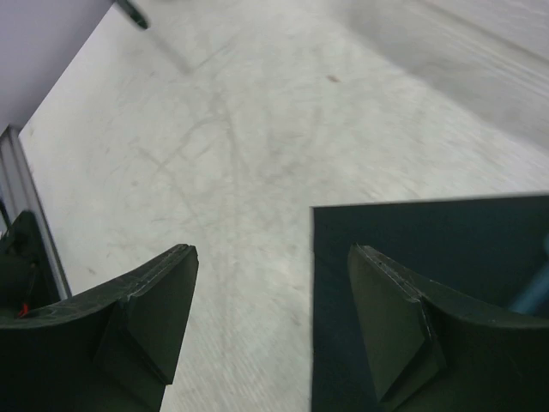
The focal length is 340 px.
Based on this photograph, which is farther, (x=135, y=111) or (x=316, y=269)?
(x=135, y=111)

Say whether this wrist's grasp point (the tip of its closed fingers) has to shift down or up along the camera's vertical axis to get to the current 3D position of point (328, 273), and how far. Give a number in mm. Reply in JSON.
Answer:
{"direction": "down", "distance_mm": 30}

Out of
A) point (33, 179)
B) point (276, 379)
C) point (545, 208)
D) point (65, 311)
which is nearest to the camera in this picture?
point (65, 311)

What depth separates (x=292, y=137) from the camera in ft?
0.928

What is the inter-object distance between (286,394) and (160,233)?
0.608 ft

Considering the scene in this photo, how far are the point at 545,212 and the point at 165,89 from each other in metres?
0.362

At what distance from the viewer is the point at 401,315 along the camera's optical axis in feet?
0.289

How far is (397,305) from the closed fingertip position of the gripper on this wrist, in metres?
0.070

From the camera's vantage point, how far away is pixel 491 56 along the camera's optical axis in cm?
22.3

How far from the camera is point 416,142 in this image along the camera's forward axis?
0.764ft

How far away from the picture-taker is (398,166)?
0.770 feet

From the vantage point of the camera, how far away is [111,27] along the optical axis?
0.479 metres

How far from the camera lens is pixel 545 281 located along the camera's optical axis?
0.174 m

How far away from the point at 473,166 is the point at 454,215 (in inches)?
1.34

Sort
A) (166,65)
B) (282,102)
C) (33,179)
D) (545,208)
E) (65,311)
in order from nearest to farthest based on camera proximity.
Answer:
(65,311), (545,208), (282,102), (166,65), (33,179)

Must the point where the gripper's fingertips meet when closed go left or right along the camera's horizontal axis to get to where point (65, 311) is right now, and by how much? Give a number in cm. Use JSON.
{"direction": "left", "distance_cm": 4.3}

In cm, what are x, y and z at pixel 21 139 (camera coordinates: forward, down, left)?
(53.0, -10.4, 40.0)

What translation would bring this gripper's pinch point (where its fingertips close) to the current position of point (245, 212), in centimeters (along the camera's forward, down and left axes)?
(13.7, -1.2, 2.0)

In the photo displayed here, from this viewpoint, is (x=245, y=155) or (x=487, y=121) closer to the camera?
(x=487, y=121)

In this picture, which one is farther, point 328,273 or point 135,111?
point 135,111

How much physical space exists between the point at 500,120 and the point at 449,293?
0.175 meters

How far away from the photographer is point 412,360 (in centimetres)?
8.1

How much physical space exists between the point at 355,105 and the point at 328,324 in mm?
165

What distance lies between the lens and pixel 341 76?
275 mm

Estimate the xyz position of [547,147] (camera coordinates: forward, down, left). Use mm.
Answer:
(195, -34, -161)

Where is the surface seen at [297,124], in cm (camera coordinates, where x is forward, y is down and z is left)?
(28.4, -6.7, -2.1)

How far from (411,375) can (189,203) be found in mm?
268
